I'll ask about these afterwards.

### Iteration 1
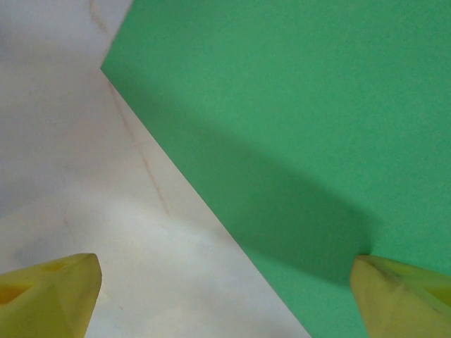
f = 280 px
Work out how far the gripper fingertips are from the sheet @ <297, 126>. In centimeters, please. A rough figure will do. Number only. 5

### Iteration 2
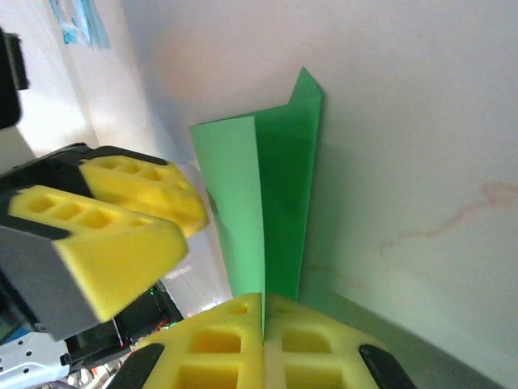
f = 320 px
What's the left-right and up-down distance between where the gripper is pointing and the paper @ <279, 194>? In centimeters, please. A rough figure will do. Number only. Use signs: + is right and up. [0, 3]
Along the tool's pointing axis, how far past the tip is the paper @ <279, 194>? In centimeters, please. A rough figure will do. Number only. 1
